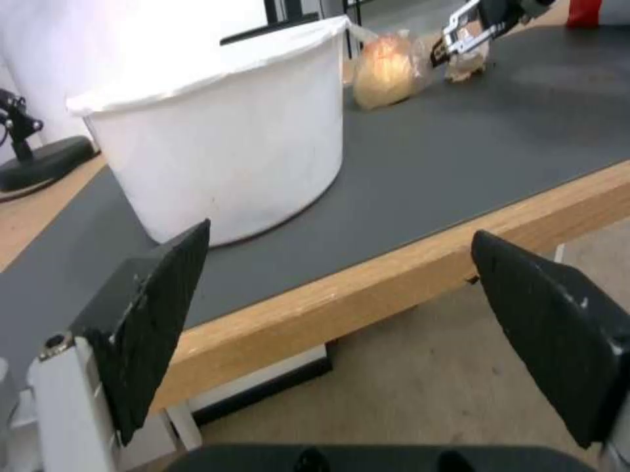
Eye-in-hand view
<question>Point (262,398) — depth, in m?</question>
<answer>It's 1.082 m away.</answer>
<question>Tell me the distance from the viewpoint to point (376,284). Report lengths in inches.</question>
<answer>About 7.5 in from the camera.</answer>
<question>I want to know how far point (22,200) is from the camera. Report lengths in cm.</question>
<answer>Close to 45.3 cm.</answer>
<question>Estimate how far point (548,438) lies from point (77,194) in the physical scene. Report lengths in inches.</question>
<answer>I get 42.7 in.</answer>
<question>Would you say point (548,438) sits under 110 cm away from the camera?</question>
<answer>Yes</answer>
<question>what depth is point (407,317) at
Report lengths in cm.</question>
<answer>Roughly 120.2 cm from the viewpoint.</answer>
